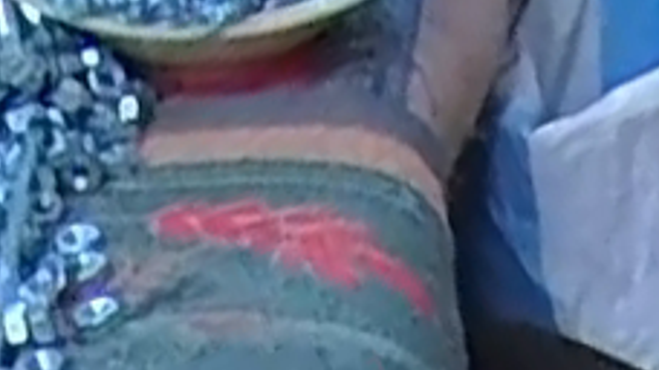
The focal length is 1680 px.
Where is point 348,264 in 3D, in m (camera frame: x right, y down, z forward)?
(0.006, 0.024, 0.518)

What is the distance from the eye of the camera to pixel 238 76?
23.98 inches

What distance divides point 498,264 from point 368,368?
0.296 metres

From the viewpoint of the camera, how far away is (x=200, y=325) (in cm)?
49.6

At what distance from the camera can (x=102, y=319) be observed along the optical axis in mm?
495

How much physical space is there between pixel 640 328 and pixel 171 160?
0.316 m

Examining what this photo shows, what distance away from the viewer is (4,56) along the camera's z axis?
0.575 meters

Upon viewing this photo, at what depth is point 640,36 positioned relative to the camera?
1024mm

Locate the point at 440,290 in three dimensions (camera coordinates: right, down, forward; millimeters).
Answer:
(35, 33, 532)

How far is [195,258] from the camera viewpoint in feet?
1.702

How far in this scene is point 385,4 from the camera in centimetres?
62.1

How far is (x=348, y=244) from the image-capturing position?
0.525m

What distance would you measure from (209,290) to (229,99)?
0.118 m

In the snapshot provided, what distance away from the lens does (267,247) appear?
526mm

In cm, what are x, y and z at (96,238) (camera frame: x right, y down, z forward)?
(-7.3, 1.7, 52.9)
